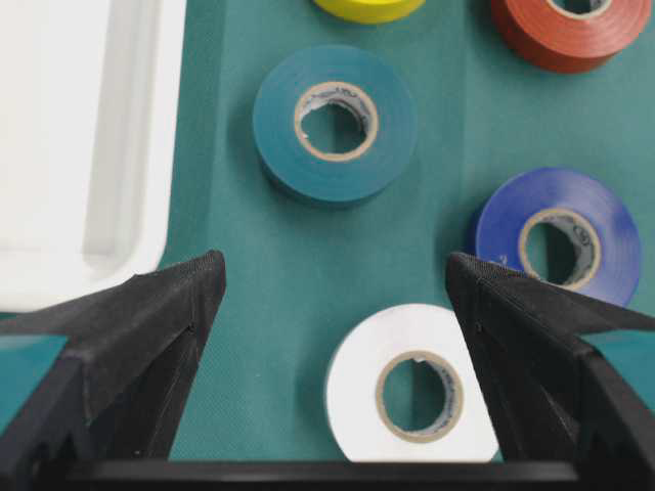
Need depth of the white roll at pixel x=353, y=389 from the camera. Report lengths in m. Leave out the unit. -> 0.267
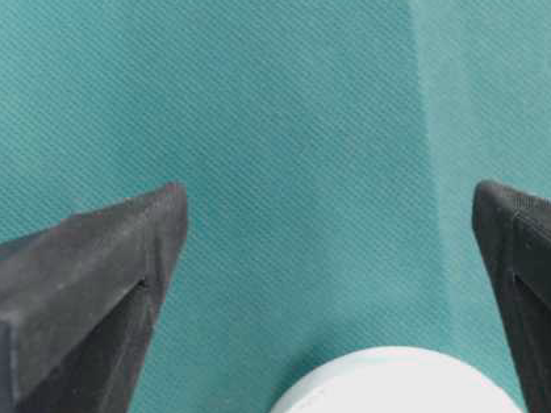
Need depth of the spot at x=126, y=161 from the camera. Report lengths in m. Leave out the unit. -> 0.208
